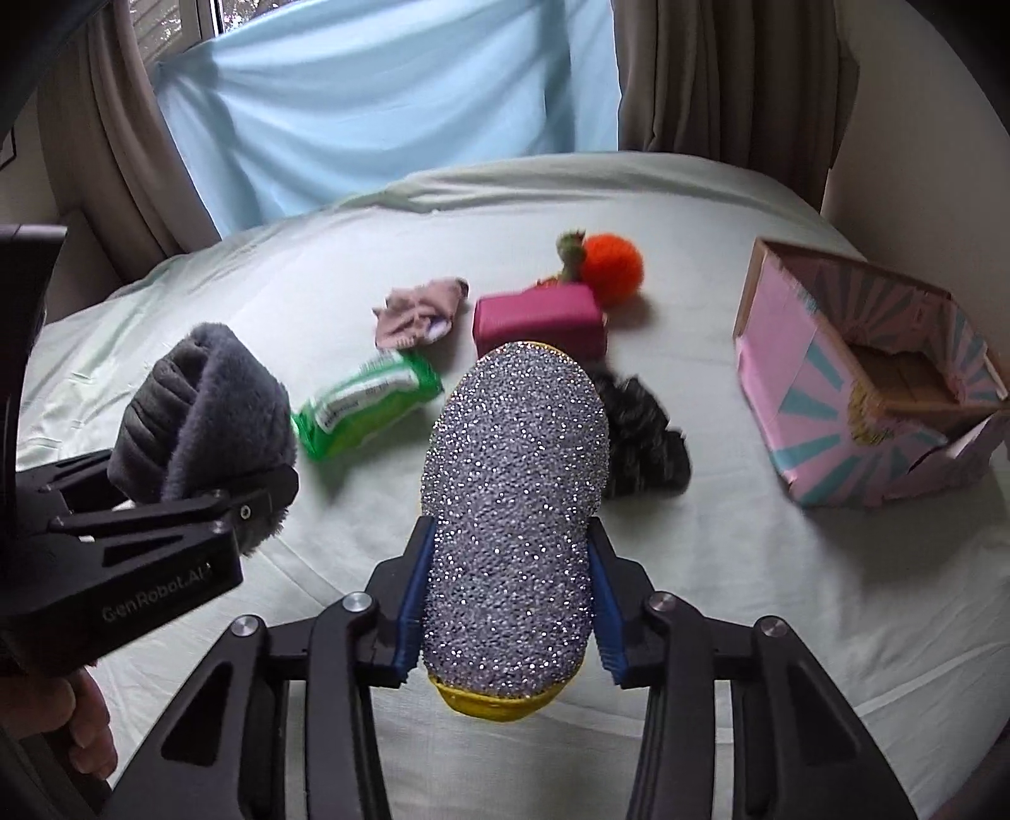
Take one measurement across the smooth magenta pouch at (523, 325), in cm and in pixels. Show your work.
True span ~ 9.6 cm
Edge pixels: (473, 325), (605, 325)
Span in pixels = 605 - 473 = 132 px
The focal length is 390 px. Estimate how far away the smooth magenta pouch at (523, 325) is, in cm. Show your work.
Depth = focal length * true span / span in pixels = 390 * 9.6 / 132 = 28.4 cm
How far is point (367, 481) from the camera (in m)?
0.24
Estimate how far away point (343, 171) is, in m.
0.76
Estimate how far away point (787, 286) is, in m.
0.19
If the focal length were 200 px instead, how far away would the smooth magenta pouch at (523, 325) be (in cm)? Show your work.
Depth = focal length * true span / span in pixels = 200 * 9.6 / 132 = 14.5 cm
